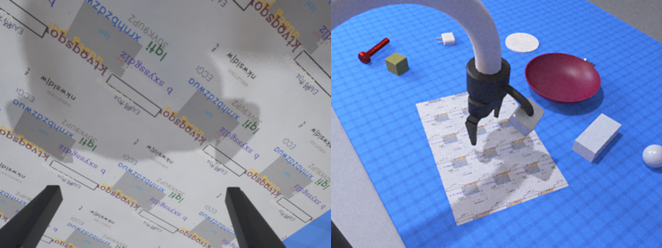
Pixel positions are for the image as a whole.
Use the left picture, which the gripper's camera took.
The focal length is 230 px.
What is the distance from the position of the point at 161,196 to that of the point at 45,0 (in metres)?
0.113

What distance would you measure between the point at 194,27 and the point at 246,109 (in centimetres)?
4.6

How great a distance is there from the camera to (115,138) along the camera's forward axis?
11.9 cm

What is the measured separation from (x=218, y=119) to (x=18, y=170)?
0.376 feet

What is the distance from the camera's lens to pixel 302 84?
106mm

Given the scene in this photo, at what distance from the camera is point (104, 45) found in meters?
0.098

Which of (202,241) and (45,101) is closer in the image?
(45,101)

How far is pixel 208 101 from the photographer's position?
0.359 ft

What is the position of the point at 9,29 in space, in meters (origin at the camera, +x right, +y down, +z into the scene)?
(-0.066, -0.040, 0.096)

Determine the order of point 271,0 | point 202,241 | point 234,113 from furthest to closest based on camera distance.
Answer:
point 202,241
point 234,113
point 271,0

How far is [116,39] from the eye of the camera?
0.319 feet

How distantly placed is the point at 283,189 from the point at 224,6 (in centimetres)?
10.6

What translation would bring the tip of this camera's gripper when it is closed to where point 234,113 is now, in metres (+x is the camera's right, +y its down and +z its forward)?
(0.045, -0.038, 0.005)

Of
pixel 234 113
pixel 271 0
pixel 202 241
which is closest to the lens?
pixel 271 0

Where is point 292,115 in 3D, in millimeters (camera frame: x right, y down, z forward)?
(63, -4, 113)

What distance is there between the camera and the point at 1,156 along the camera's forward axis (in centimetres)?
12.4

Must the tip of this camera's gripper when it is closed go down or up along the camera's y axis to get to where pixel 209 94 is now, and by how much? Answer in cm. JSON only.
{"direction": "up", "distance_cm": 4.7}

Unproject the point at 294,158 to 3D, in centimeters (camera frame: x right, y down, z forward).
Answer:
(7.1, 1.9, 12.4)

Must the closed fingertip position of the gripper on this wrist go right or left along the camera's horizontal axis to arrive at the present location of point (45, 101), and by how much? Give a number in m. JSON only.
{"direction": "left", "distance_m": 0.048}

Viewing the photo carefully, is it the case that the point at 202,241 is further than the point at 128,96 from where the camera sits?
Yes

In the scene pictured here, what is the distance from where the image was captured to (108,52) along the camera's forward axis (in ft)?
0.327

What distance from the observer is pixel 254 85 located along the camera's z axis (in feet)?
0.347

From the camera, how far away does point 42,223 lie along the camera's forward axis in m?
0.090

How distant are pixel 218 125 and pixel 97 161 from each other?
6.8cm

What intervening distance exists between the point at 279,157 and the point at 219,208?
47mm

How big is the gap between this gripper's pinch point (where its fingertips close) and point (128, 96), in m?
0.047
